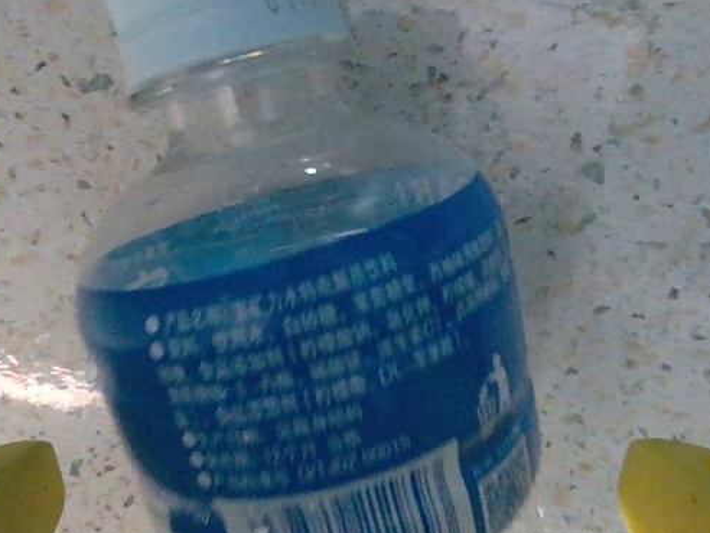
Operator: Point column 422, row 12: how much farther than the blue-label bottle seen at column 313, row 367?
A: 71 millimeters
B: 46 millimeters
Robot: B: 46 millimeters
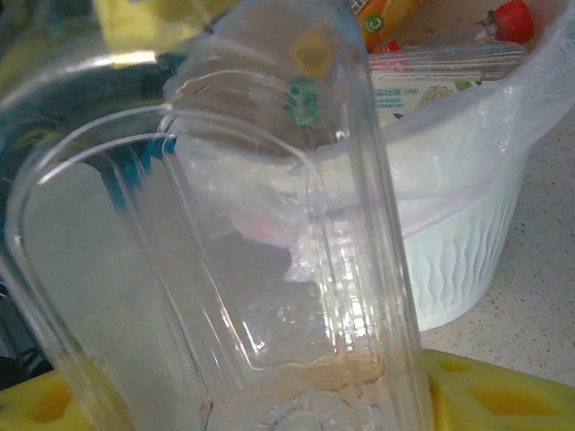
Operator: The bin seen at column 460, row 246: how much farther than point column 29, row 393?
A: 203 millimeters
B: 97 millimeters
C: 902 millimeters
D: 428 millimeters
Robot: A: 203 millimeters
